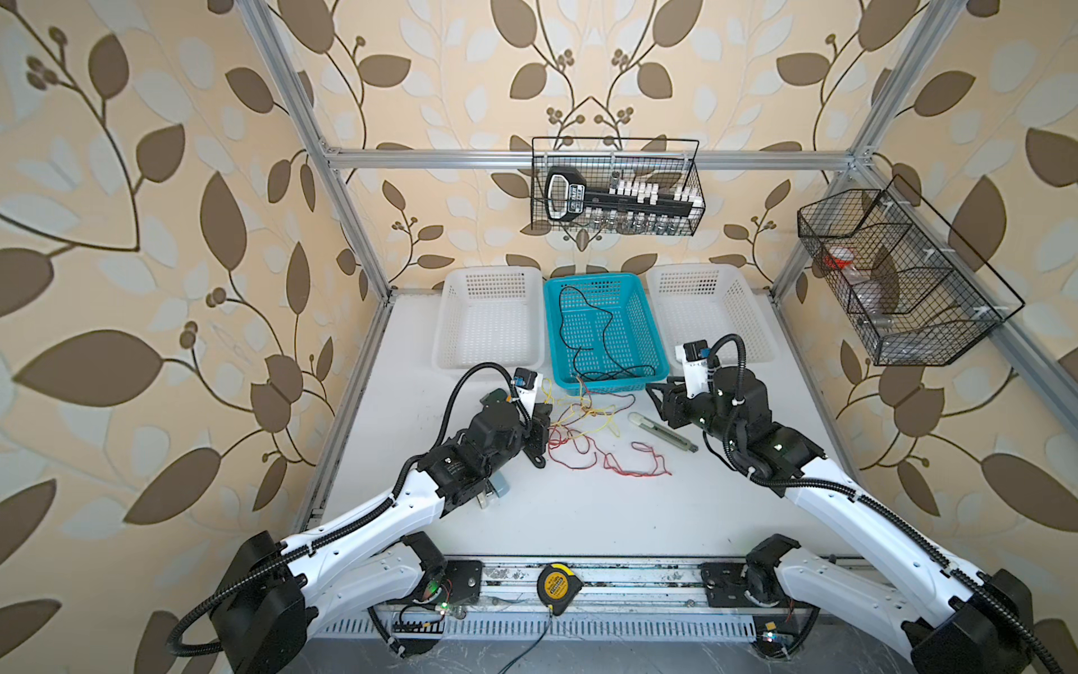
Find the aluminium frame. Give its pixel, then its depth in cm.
(1050, 364), 56.0 cm
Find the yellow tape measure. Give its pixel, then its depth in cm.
(557, 583), 72.5 cm
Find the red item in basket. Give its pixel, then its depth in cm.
(841, 258), 81.9 cm
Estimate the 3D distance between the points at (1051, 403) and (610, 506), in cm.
67.3
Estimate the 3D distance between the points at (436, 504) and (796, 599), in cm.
55.1
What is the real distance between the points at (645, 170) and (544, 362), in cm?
48.8
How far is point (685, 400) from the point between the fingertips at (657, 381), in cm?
10.4
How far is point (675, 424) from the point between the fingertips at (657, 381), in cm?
11.0
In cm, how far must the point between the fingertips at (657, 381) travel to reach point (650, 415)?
21.0
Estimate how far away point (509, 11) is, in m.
0.744
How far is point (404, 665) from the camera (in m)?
0.680
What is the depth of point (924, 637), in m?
0.441
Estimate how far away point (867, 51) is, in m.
0.781
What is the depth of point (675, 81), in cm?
82.3
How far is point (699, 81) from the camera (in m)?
0.822
